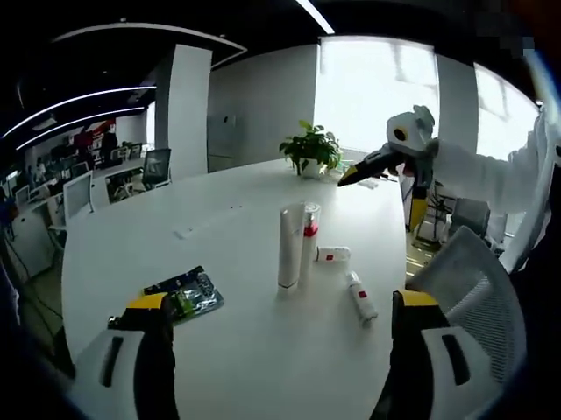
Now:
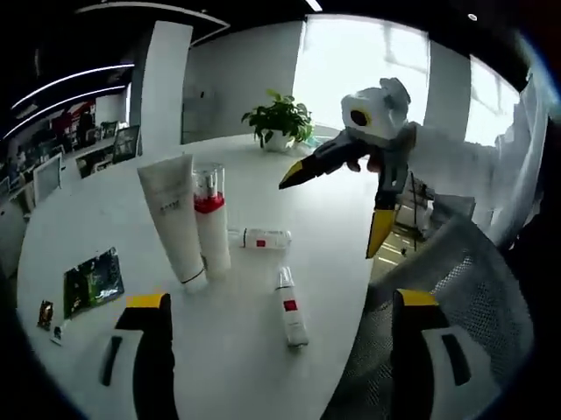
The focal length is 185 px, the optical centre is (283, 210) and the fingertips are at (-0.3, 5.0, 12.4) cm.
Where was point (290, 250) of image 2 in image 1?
[350, 261]
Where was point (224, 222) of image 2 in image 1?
[316, 242]
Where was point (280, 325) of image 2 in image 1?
[354, 309]
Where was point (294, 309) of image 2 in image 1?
[365, 296]
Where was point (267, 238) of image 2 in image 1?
[335, 253]
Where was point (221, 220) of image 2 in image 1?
[315, 241]
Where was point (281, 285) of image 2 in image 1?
[352, 284]
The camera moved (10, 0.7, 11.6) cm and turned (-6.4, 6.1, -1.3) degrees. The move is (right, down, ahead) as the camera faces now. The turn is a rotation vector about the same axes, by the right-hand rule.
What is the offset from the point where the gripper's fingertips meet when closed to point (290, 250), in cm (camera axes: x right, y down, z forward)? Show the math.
Match in image 1: (350, 261)
Lens distortion: too large to triangulate
Depth by eye ~ 33.2 cm
Right of the camera ~ 1.2 cm
Down from the camera ~ 7.4 cm
From the fingertips = (right, down, depth) - fingertips = (1.2, 7.4, 33.2) - (-0.3, 5.0, 12.4) = (1.5, 2.4, 20.8) cm
Would the fingertips close on that exact spot? no
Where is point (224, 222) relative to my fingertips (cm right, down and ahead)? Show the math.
Match in image 1: (316, 242)
Lens distortion: small
Corrected for the turn = (316, 242) rotated by (6.4, -6.1, 1.3) degrees = (295, 221)
Disparity in x = 295 - 224 = 71 px
Pixels from centre = 295 - 283 = 12 px
Depth = (focal length * move right - pixels from centre * move ahead) / disparity = (185 * 10 - 12 * 11.6) / 71 = (1850 - 139.2) / 71 = 1710.8 / 71 = 24.1 cm
Right of the camera ~ -8.0 cm
Down from the camera ~ 1.7 cm
From the fingertips = (right, down, depth) - fingertips = (-8.0, 1.7, 24.1) - (-0.3, 5.0, 12.4) = (-7.7, -3.3, 11.7) cm
Would the fingertips close on that exact spot? no
